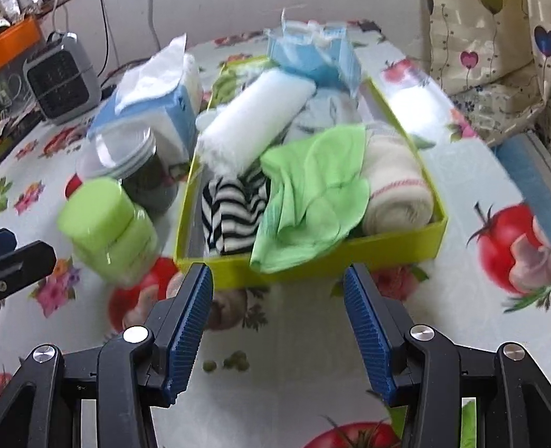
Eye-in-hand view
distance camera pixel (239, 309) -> 18.4cm.
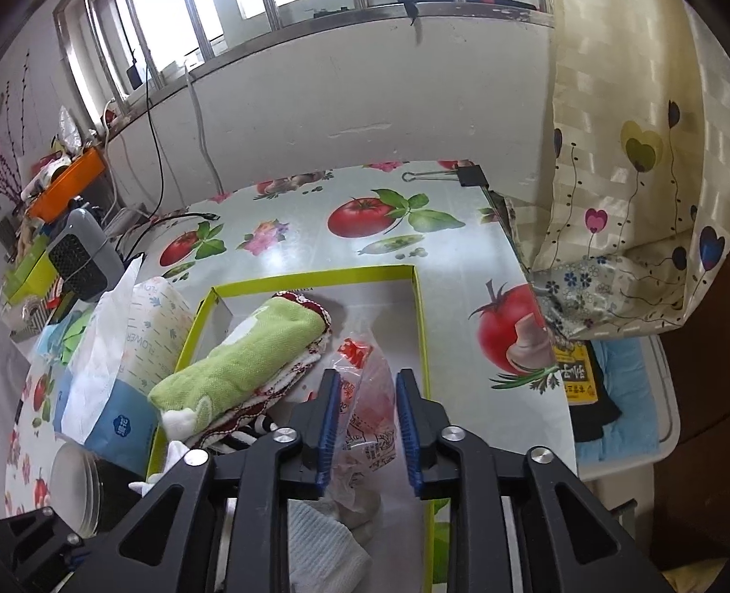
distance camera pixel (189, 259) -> 29.7cm.
